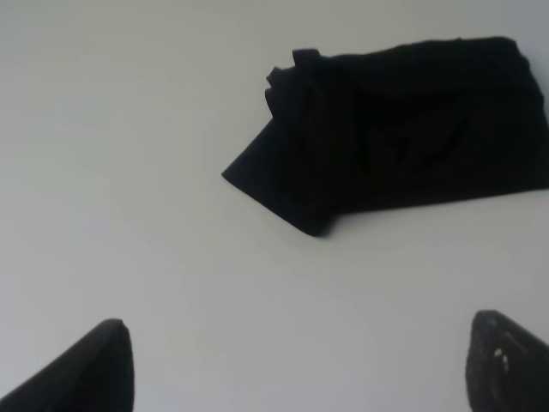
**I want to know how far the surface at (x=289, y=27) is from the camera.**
55.6 centimetres

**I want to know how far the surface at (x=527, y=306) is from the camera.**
38.0 centimetres

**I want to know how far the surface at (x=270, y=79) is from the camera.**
45.1 centimetres

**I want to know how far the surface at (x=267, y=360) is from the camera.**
37.6 centimetres

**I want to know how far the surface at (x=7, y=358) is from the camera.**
37.6 centimetres

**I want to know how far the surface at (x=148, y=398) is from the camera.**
36.3 centimetres

